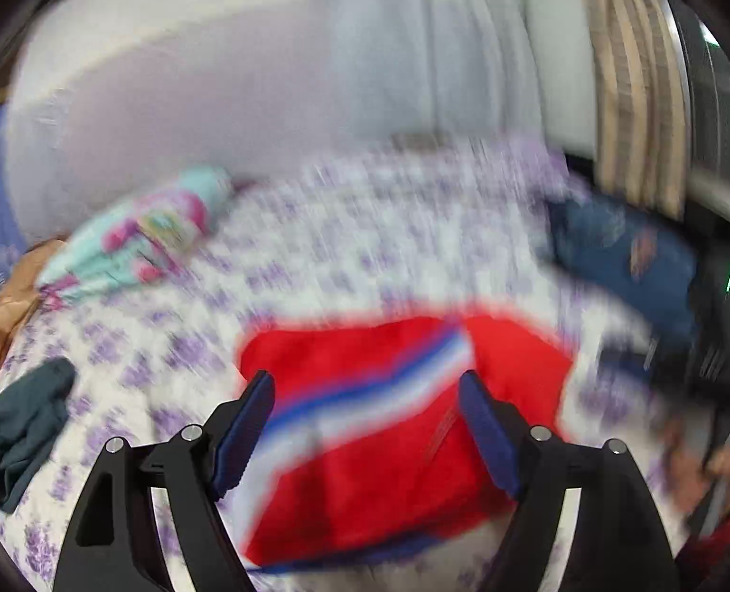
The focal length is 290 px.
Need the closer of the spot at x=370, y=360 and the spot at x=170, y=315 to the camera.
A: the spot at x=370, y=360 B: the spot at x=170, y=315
A
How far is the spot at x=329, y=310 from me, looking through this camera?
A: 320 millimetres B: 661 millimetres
A
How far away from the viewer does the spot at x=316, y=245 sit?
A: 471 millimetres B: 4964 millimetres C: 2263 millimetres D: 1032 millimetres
A
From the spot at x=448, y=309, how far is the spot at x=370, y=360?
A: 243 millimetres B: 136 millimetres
B
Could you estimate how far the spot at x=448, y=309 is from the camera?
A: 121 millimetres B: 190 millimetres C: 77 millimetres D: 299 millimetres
D
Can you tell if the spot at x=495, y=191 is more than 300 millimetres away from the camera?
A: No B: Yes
B
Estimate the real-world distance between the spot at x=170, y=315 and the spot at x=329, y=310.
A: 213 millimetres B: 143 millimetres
A
